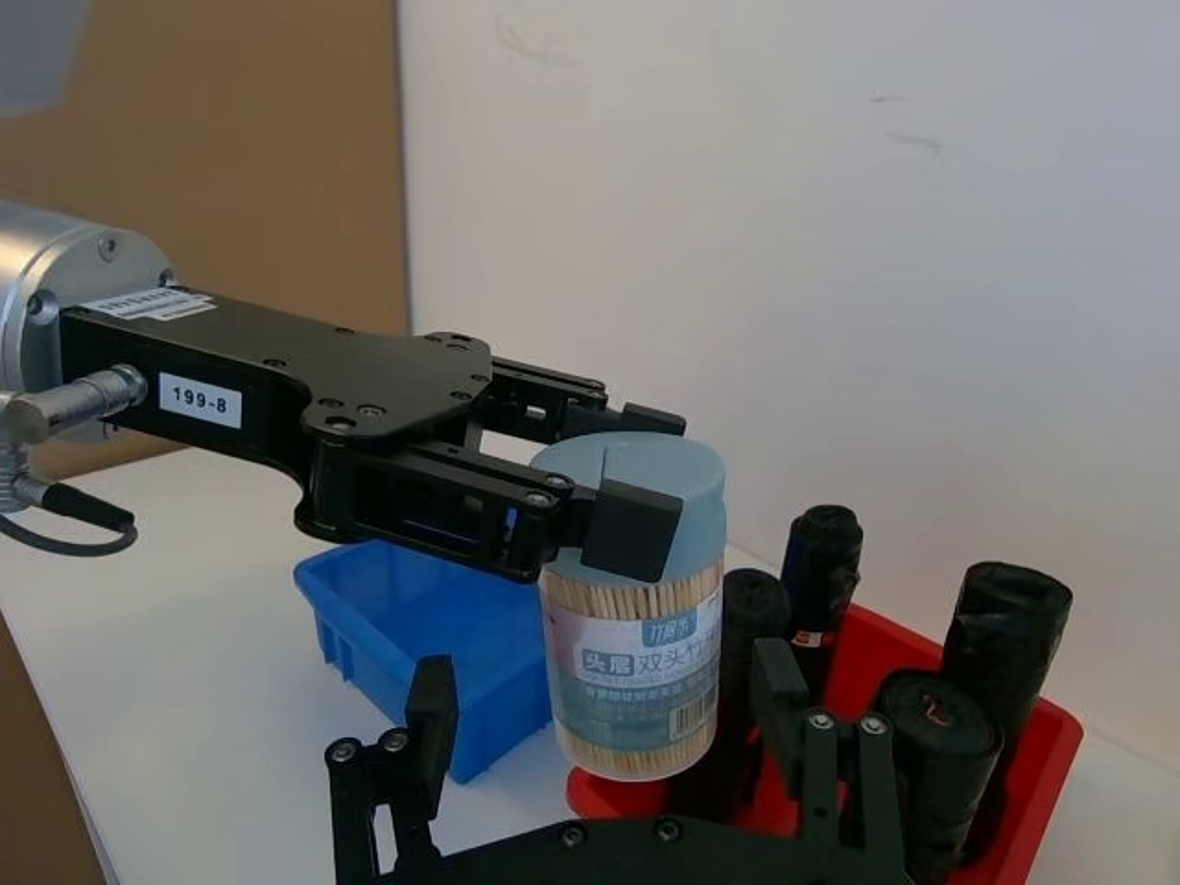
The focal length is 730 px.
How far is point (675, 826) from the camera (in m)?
0.115
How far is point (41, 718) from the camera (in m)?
0.605
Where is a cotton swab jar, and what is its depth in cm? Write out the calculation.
Position in the image: (633, 649)
Edge pixels: (542, 610), (719, 603)
Size in pixels = sqrt((719 - 542)^2 + (610 - 603)^2) = 177 px
Real size: about 4.3 cm
Distance = focal length * real size / size in pixels = 730 * 4.3 / 177 = 17.7 cm
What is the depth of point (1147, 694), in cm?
45.6
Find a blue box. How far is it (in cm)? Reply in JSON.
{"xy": [395, 607], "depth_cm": 54.0}
